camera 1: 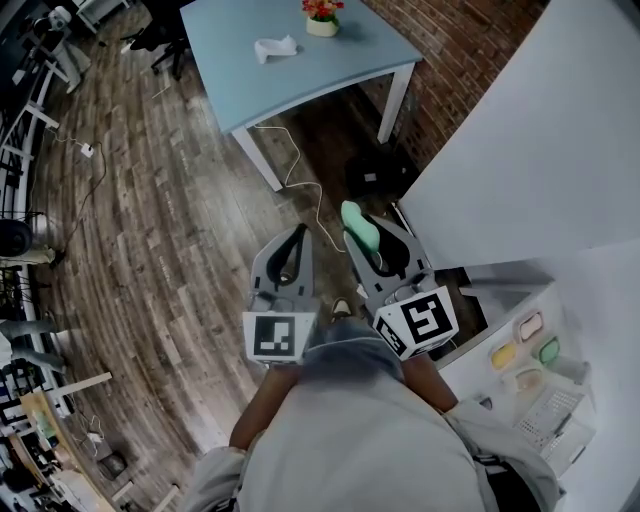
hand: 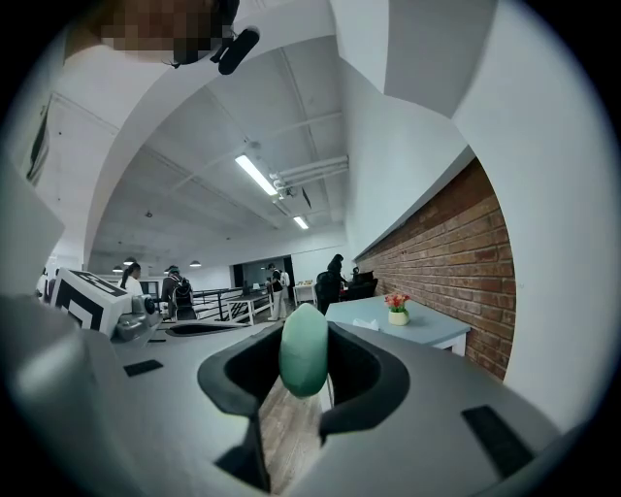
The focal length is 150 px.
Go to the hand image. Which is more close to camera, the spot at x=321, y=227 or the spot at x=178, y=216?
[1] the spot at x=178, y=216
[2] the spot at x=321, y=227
[1]
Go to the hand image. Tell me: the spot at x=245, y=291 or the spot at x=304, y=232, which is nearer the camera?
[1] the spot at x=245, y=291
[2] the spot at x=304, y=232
[1]
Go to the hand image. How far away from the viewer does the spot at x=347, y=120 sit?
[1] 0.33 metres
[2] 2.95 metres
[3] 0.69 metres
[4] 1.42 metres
[4]
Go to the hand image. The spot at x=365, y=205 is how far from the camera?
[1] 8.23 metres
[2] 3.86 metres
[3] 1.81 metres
[3]
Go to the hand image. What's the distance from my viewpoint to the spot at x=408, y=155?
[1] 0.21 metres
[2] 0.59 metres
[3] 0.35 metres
[2]
